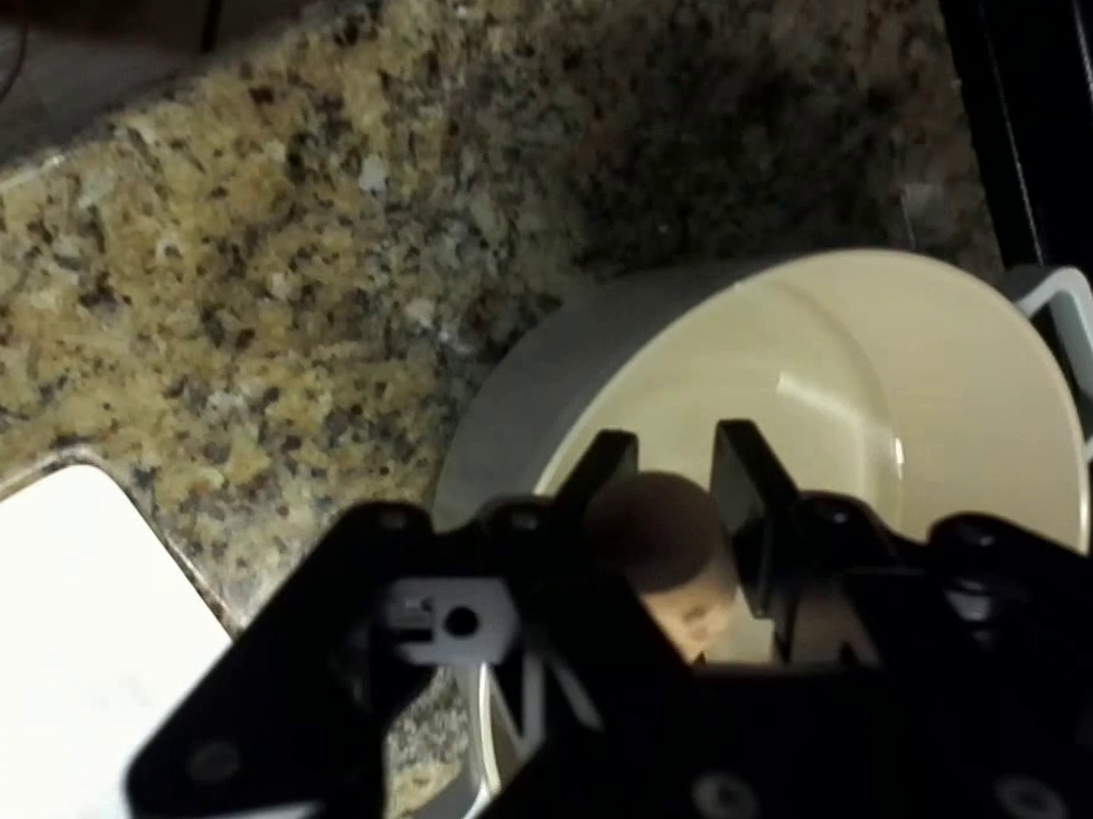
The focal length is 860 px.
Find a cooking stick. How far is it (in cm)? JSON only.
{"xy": [663, 534], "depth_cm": 13.2}
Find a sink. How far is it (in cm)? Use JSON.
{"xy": [68, 608], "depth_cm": 30.5}
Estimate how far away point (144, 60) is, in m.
0.99
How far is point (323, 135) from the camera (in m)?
0.30
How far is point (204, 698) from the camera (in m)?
0.09
